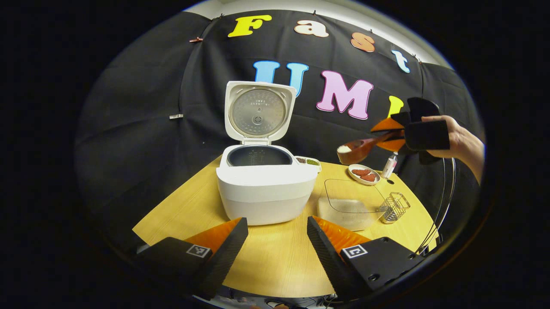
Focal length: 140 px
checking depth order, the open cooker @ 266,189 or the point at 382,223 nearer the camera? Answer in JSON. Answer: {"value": "open cooker @ 266,189"}
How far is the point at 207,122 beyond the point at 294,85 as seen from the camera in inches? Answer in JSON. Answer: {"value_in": 5}
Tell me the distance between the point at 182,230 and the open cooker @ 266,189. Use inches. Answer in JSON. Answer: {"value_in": 11}
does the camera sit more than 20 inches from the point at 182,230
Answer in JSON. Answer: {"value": false}
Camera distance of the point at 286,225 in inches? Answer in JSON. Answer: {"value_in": 14}
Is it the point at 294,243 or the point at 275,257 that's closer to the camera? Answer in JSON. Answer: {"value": "point at 275,257"}
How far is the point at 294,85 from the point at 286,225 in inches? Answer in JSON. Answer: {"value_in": 30}
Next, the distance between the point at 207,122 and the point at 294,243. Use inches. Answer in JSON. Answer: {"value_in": 35}
